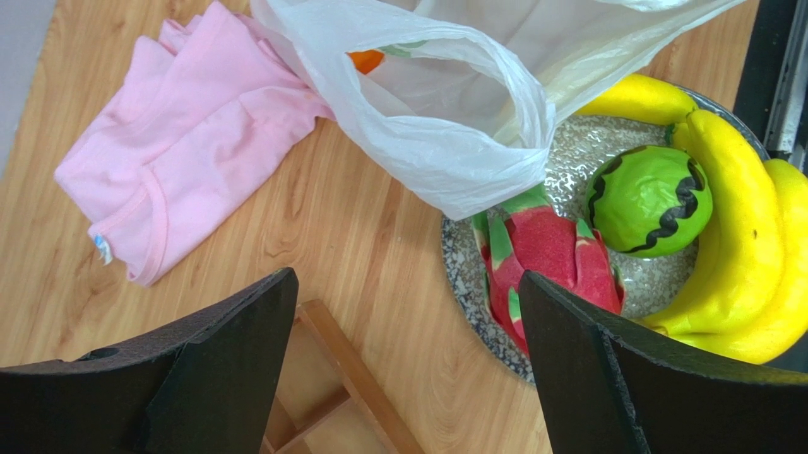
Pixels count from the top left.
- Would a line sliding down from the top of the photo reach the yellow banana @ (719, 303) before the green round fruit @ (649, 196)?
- No.
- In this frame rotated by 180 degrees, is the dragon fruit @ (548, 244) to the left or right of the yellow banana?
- Right.
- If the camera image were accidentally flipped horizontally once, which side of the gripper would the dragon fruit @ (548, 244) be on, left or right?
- Left.
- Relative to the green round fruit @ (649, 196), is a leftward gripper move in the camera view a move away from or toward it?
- Away from.
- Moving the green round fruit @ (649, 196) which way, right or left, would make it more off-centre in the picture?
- Right.
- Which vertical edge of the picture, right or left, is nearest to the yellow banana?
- Right.
